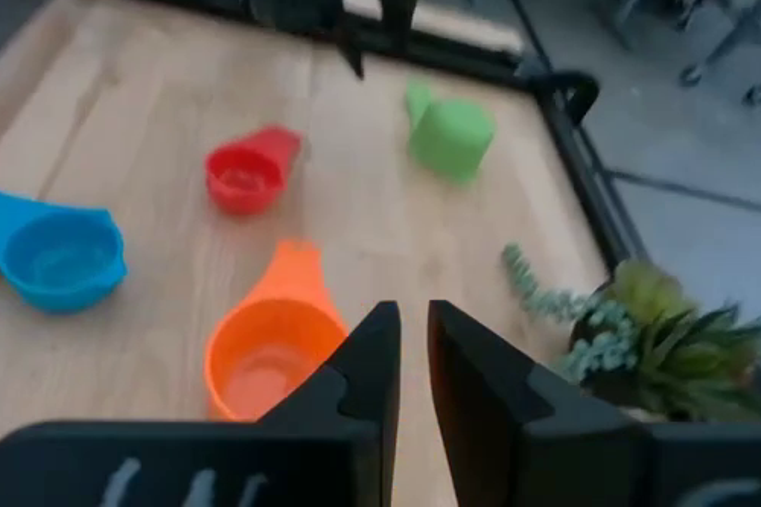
Operator: Would moving the gripper right in the camera's view bring it closer to the red cup at (247,166)?
Robot: No.
Operator: The arm nudges the orange cup at (280,331) directly toward the light blue plastic measuring cup at (50,242). In which image direction does the orange cup at (280,331) move, left or right?
Robot: Left.
Operator: To close the sideways distance to the red cup at (247,166), should the arm shift right or left as seen by the wrist camera?
Robot: Left.
Operator: If a robot sorting these two by position mixed up its rule and ordered them left-to-right instead of right-to-left, which comes first, the orange cup at (280,331) or the light blue plastic measuring cup at (50,242)?
Robot: The light blue plastic measuring cup.
